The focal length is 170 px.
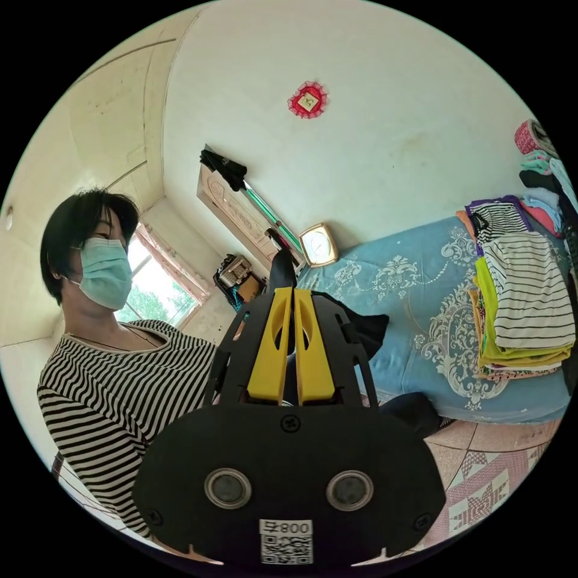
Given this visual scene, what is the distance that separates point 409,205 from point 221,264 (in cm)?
278.9

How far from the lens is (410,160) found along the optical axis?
2.167 ft

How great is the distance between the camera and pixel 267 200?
162.7 centimetres

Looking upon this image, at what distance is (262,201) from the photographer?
1668 millimetres

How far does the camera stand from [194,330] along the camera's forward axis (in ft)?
10.462

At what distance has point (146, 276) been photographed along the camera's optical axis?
2831 mm

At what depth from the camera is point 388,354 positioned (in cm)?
57.1

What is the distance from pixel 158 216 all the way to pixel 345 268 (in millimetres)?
3925

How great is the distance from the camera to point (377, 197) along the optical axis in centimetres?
99.0

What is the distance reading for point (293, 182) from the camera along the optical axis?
1278 millimetres

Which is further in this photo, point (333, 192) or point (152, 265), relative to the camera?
point (152, 265)

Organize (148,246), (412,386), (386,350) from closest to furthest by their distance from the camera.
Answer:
(412,386) → (386,350) → (148,246)

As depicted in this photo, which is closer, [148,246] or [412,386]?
[412,386]

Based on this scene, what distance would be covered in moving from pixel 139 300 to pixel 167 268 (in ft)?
3.385

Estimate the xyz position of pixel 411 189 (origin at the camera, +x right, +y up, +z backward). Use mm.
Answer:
(769, 658, -800)

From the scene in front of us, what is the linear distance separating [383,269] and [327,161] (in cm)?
85.4

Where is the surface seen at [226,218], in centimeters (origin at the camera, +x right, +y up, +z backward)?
(-104.6, 119.1, -243.1)

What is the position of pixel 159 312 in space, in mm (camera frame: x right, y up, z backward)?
(-2811, -410, -2947)

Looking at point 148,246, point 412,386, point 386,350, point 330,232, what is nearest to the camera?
point 412,386

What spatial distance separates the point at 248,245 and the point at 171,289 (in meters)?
2.050

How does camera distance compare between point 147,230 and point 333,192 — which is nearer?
point 333,192

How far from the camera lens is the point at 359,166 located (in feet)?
2.918

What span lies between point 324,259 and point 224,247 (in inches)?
90.63
